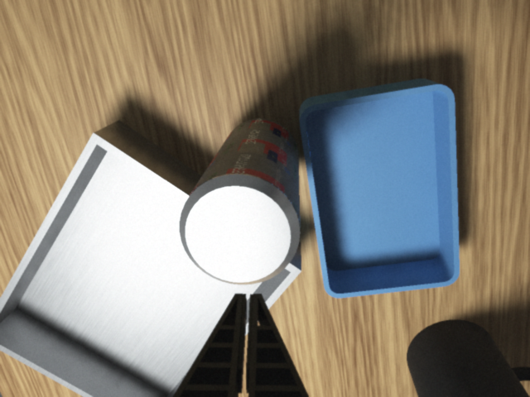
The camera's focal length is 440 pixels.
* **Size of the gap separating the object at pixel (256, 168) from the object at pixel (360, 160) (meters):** 0.004m
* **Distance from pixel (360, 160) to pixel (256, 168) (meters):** 0.134m
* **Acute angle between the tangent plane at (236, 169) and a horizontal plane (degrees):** 90 degrees
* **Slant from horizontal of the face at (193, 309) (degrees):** 0 degrees
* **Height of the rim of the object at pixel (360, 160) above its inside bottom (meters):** 0.032m
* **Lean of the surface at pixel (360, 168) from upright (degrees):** 90 degrees
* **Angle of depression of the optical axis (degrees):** 69 degrees
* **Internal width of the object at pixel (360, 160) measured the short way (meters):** 0.084m
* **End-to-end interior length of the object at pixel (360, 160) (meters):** 0.129m
